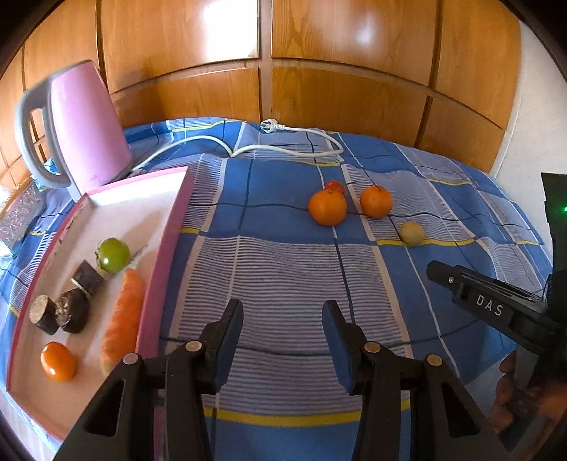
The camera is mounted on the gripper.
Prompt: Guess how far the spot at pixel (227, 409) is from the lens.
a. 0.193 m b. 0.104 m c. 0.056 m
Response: b. 0.104 m

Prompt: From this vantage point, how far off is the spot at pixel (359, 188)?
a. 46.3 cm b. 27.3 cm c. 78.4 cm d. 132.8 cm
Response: b. 27.3 cm

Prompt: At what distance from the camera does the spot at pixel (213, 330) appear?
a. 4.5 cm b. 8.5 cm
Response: b. 8.5 cm

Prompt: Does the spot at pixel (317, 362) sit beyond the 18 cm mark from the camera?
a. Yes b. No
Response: b. No

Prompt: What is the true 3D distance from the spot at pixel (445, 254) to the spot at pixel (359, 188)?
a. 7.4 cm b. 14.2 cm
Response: b. 14.2 cm

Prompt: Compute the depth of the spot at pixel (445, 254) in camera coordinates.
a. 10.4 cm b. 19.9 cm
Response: b. 19.9 cm

